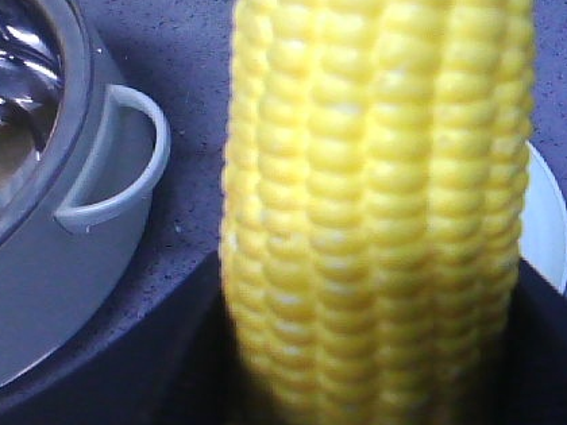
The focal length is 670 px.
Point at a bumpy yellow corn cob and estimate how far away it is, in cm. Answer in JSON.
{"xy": [382, 68], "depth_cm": 8.3}
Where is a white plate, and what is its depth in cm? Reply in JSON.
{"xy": [547, 236], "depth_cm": 40.5}
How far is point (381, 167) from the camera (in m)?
0.084
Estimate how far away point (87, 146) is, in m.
0.319
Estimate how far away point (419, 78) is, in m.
0.083
